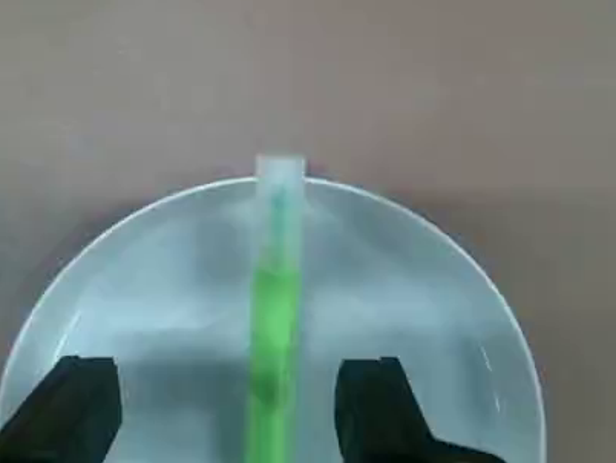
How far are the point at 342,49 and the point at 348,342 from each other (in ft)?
0.344

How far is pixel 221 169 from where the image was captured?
21.0 centimetres

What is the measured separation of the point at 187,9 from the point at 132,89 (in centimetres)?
3.4

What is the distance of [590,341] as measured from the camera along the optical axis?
9.10 inches

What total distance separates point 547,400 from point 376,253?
0.290ft

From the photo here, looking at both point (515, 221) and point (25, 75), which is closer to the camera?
point (25, 75)

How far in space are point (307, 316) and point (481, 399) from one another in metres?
0.070

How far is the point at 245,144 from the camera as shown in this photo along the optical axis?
210 mm

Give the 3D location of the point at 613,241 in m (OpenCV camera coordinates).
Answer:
(0.114, 0.003, 0.229)

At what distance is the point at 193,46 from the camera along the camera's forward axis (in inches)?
8.03

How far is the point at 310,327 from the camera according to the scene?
0.700ft

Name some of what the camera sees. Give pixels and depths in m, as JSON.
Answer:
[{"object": "blue plate", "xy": [127, 292], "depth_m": 0.204}, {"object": "green marker", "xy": [268, 384], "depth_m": 0.204}]

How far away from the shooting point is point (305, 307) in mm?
212

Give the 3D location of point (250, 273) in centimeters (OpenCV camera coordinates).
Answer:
(-2.0, 1.5, 20.9)

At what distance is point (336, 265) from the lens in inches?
8.34

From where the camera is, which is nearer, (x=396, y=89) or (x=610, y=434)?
(x=396, y=89)

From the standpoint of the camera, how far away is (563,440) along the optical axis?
0.766ft
